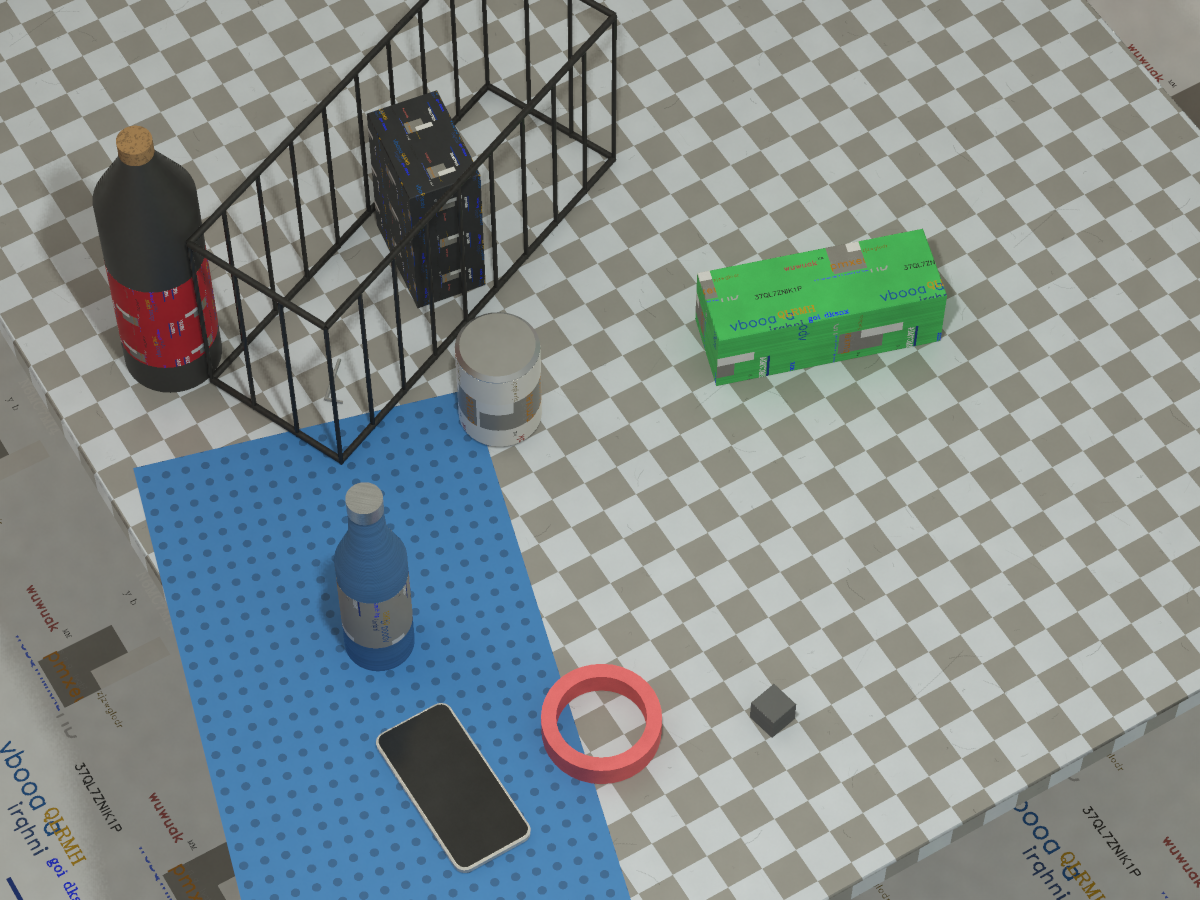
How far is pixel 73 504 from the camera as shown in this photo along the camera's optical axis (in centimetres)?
381.1

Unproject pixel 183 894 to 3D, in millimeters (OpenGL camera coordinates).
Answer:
(-430, -459, -3557)

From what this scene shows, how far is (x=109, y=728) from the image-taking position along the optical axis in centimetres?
366.1

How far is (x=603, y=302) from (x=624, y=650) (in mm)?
362

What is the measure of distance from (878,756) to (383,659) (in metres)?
0.42

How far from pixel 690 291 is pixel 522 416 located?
0.23 meters

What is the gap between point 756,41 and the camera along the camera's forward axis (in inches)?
129.66

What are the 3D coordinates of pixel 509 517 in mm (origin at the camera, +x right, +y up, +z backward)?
(-79, -59, -3006)

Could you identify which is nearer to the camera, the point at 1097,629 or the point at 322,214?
the point at 1097,629

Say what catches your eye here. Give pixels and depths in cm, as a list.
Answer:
- cube (772, 710): 287.4 cm

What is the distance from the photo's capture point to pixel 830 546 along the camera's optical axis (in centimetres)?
299.1

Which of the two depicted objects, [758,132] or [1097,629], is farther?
[758,132]

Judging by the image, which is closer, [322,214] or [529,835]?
[529,835]

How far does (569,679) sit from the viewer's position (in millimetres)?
2892

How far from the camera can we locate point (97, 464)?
119.51 inches

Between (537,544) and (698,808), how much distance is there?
0.29m

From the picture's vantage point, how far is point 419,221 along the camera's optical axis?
291.4cm

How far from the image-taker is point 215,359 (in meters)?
3.08
